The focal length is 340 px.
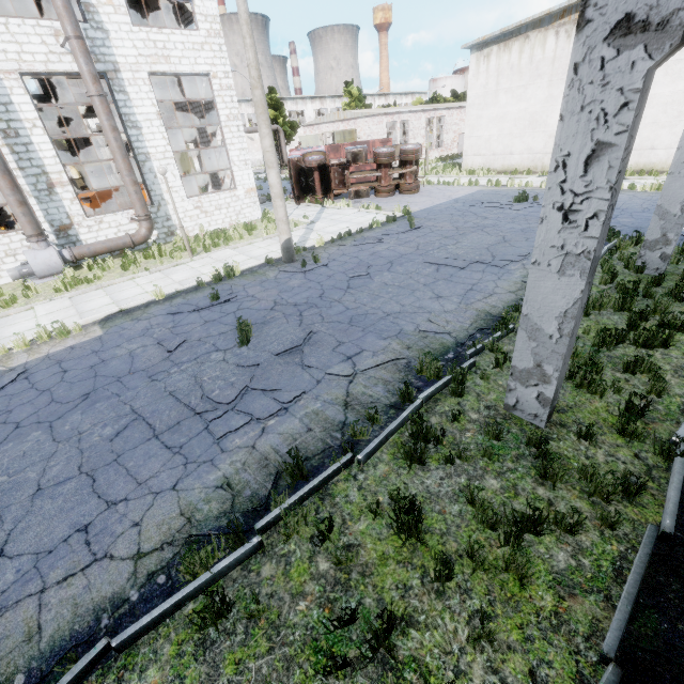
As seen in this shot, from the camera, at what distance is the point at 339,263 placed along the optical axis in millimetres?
11945

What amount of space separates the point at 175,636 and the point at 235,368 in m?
4.44

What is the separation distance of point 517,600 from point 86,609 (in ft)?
14.1

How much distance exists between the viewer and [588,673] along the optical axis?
2.75 metres

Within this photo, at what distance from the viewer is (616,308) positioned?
7.36 meters

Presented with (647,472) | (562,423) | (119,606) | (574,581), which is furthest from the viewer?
(562,423)

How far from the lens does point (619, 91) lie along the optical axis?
2.95 metres

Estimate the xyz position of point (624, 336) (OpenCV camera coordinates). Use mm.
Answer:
(5214, -108, 6309)

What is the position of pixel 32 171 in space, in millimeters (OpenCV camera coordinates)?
(-12192, -6717, 13477)

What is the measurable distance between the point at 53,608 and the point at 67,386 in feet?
15.7

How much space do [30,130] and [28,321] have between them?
8.32 meters

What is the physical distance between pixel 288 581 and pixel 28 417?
19.8ft

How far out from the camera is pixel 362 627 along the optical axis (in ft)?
10.3

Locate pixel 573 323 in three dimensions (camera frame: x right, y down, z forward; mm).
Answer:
(2714, -219, 4012)

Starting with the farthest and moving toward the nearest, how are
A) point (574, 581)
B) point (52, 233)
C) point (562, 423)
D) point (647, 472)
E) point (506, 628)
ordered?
1. point (52, 233)
2. point (562, 423)
3. point (647, 472)
4. point (574, 581)
5. point (506, 628)

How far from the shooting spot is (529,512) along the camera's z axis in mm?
3797

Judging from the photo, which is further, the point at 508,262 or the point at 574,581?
the point at 508,262

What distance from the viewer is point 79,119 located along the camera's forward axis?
27.0 metres

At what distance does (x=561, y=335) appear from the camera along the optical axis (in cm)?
417

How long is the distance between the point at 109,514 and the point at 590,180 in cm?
672

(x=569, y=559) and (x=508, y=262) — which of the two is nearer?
(x=569, y=559)

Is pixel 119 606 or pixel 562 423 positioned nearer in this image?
pixel 119 606

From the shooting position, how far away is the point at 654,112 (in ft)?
61.4
